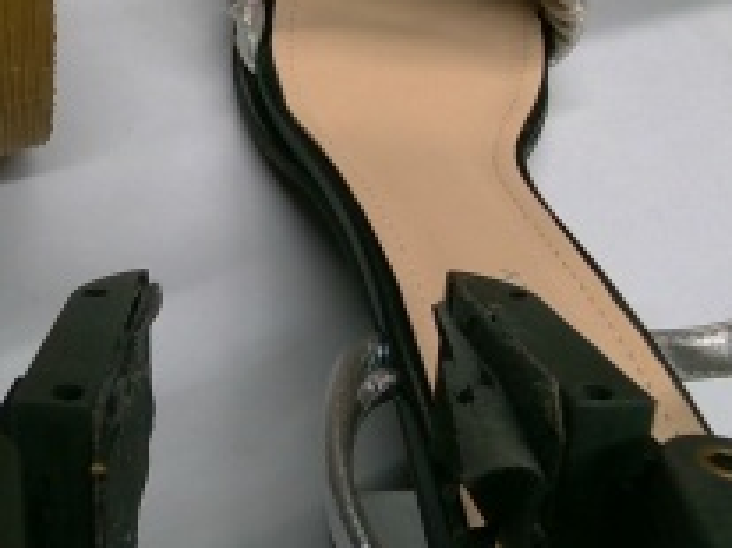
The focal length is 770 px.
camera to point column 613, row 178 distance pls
Around 0.230 metres

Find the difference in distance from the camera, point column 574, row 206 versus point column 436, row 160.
Around 0.045 metres

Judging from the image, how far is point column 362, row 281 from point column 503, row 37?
Around 0.114 metres

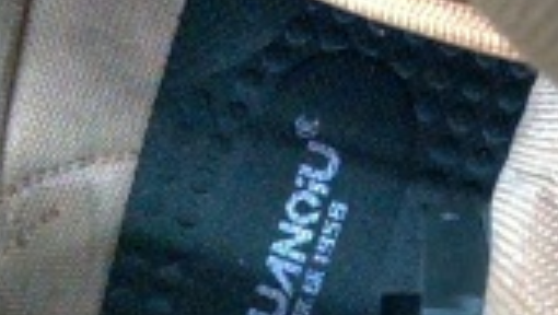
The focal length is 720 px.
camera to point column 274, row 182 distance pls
Around 0.146 metres

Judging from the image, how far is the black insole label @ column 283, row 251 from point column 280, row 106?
Around 0.029 metres

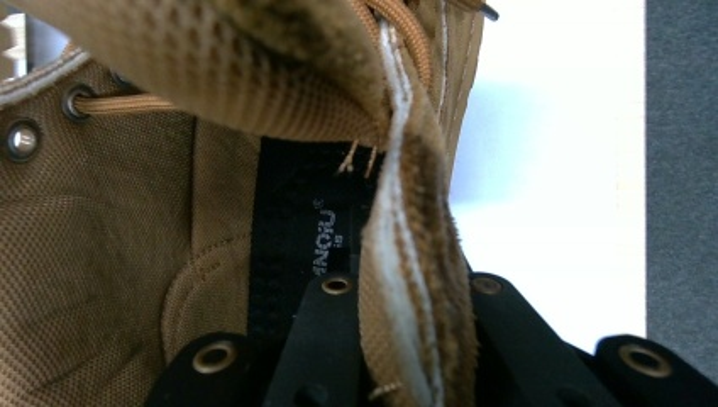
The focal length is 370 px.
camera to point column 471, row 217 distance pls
Around 0.369 metres

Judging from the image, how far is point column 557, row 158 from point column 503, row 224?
Around 0.081 metres

